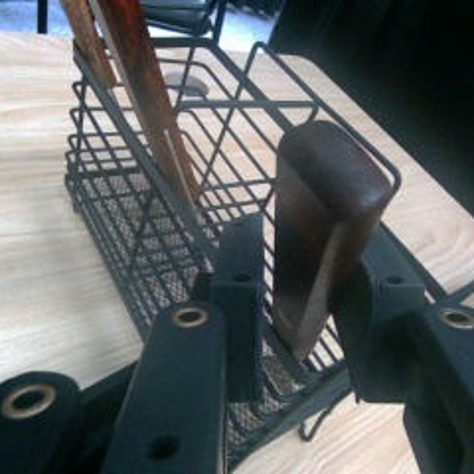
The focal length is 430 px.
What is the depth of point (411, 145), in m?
1.398
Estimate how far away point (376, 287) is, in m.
0.076
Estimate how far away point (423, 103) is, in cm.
134.8
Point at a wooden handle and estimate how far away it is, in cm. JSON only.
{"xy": [158, 115], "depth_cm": 13.4}
